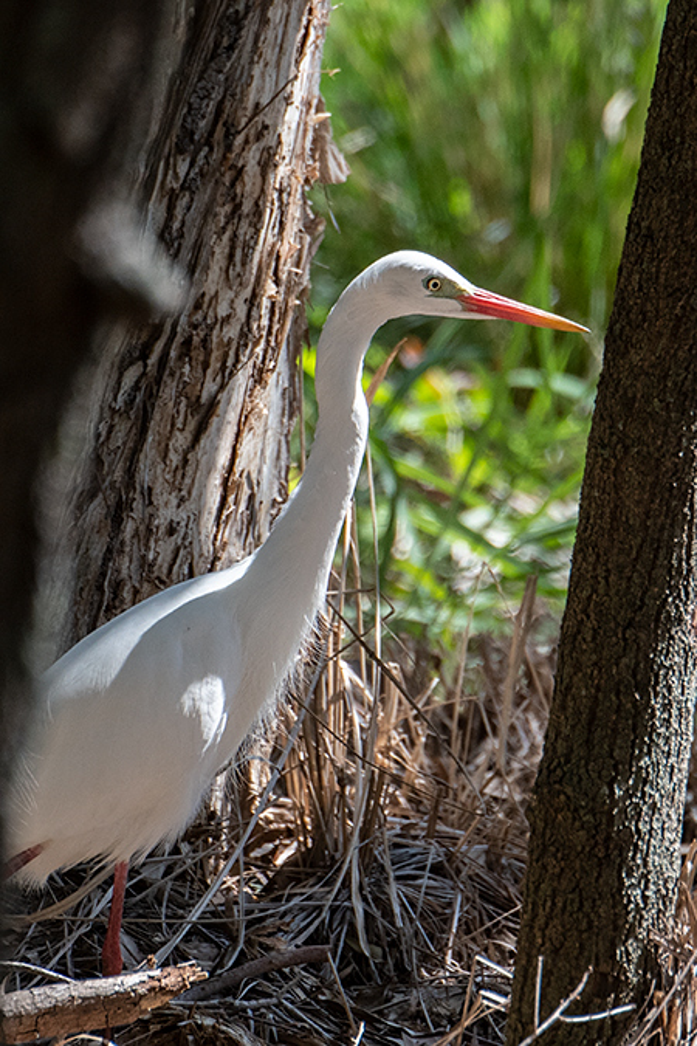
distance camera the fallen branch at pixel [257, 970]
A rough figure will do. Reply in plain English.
About 90 cm from the camera.
